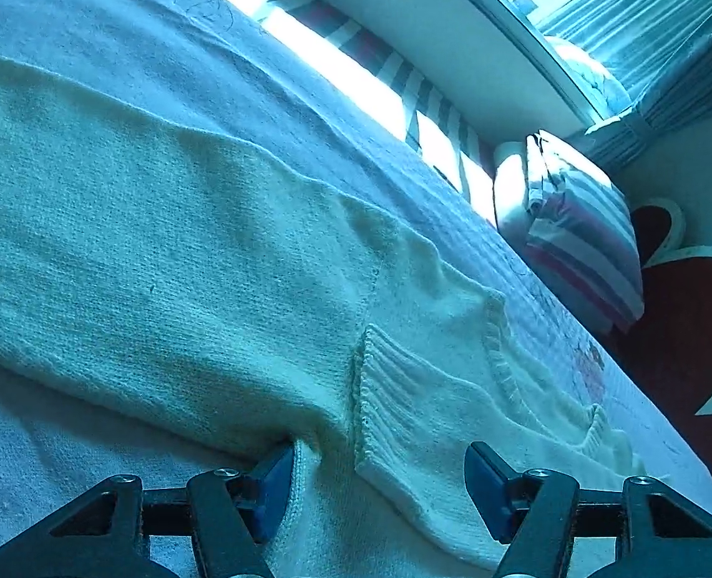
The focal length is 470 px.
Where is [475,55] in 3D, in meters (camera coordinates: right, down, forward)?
(0.428, -0.889, 1.565)

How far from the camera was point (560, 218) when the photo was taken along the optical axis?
3.878 feet

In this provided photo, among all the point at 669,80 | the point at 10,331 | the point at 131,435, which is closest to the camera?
the point at 10,331

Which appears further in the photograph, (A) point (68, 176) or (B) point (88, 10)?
(B) point (88, 10)

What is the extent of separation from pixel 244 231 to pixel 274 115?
0.095m

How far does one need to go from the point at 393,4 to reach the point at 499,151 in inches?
26.85

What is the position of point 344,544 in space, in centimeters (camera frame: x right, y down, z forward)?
(-0.4, 7.9, 12.9)

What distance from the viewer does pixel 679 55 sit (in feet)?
4.314

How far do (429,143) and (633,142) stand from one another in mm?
939

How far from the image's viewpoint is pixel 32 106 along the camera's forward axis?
12.6cm

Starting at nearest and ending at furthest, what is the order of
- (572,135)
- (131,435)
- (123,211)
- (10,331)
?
(10,331) < (131,435) < (123,211) < (572,135)

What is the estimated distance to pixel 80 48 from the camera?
0.506 feet

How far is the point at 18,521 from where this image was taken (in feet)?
0.240

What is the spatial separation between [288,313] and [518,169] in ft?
4.742

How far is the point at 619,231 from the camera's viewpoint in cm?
122.0

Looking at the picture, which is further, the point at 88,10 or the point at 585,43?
the point at 585,43

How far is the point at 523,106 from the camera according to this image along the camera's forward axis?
165.5 centimetres

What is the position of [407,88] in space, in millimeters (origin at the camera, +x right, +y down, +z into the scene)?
(163, -675, 1457)

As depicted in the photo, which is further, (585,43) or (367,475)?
(585,43)

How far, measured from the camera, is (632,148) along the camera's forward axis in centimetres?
157.1

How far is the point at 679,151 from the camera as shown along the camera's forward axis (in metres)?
1.534

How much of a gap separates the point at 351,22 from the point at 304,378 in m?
1.702

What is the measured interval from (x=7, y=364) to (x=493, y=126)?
73.83 inches
